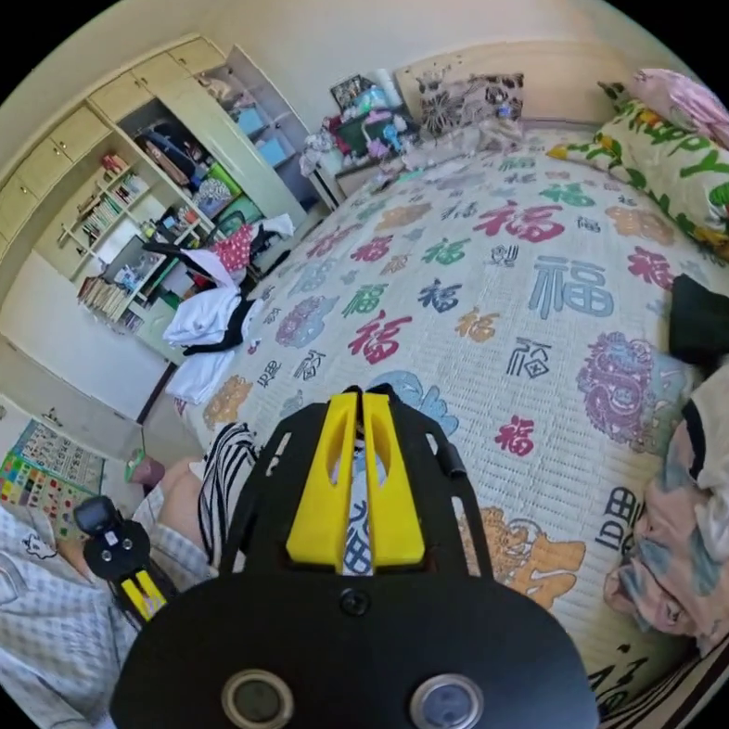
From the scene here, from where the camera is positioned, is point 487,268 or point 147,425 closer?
point 487,268

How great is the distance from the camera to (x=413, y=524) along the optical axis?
0.06 meters

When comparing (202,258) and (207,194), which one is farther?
(207,194)

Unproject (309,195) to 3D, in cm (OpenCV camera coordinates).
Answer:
(-63.2, -204.9, 276.2)

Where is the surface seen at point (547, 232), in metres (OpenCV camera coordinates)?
(0.380, -0.288, 0.435)

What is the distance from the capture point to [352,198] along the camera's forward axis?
1.19 meters

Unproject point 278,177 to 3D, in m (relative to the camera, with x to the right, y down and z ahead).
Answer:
(-0.879, -2.029, 2.335)

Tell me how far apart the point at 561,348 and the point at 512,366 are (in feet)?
0.26

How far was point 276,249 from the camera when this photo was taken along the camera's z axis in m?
2.50

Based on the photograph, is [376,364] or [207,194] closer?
[376,364]

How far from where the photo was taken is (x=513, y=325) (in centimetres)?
35.6

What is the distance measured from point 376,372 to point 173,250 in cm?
139.7

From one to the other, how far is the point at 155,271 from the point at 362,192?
1945mm

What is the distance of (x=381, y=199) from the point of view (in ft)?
3.21

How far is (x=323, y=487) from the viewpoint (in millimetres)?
71

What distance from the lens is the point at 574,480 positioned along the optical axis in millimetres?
209

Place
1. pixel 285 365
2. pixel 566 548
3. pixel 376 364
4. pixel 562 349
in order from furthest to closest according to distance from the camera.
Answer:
pixel 285 365
pixel 376 364
pixel 562 349
pixel 566 548

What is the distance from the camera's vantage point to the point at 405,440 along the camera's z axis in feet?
0.29

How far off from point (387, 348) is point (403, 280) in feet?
0.61

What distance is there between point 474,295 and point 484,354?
131mm

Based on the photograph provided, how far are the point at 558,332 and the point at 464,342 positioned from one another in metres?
0.14

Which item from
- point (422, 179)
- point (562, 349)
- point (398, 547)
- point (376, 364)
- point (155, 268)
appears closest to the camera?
point (398, 547)

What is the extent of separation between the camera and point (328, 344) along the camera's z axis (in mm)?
527
